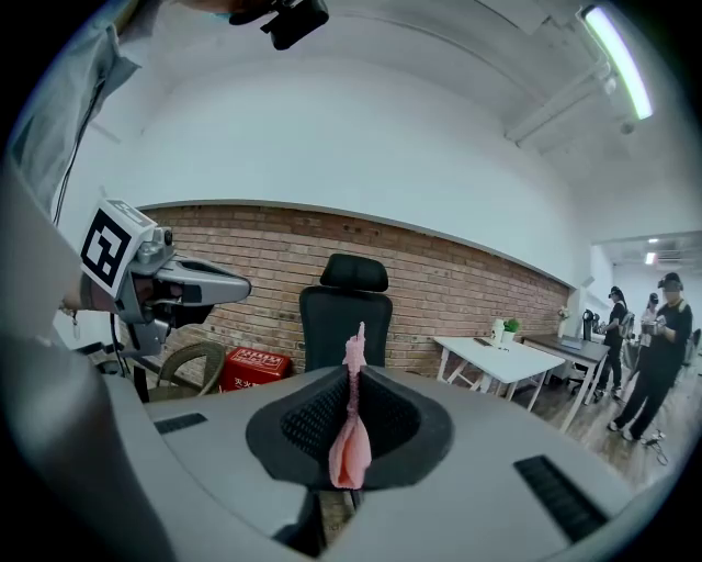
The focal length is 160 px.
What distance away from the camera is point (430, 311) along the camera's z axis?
1177 millimetres

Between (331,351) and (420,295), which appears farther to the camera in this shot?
(420,295)

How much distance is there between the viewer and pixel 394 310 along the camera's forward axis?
45.22 inches

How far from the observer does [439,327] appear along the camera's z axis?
3.885 feet

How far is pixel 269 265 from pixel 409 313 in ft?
3.453

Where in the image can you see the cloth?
(349, 452)

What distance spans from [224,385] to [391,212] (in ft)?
5.213

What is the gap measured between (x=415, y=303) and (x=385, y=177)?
90.5cm

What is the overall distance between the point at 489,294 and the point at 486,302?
7.9 centimetres

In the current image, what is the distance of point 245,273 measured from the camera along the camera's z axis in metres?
1.055

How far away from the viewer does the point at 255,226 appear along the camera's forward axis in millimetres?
1062

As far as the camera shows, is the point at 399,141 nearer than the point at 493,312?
Yes

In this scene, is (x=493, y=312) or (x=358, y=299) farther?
(x=493, y=312)

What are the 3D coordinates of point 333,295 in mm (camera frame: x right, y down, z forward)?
(-115, 98, 975)

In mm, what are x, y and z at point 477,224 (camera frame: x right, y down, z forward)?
(958, -424, 1072)

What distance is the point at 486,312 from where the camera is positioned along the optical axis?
1.240 meters

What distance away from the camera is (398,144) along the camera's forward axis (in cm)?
100.0

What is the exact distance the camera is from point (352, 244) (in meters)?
1.124
